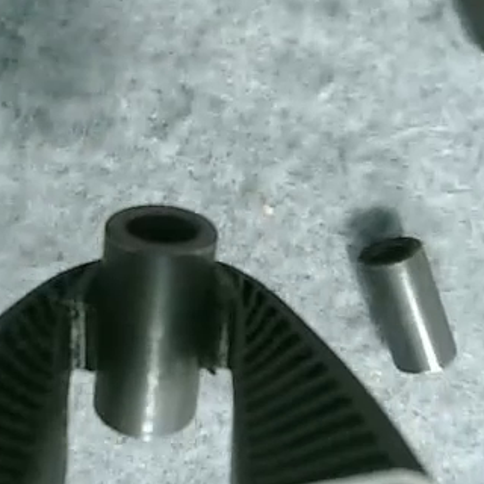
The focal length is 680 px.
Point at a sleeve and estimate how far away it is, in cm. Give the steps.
Pixel: (158, 321)
Edge pixels: (151, 206), (156, 434)
Apparent size = √((156 − 151)² + (434 − 206)²) = 228 px
Actual size ≈ 4.0 cm
Depth = focal length × actual size / apparent size = 680 × 4.0 / 228 = 11.9 cm
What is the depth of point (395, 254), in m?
0.185
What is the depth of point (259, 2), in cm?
18.1
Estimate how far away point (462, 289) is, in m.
0.200
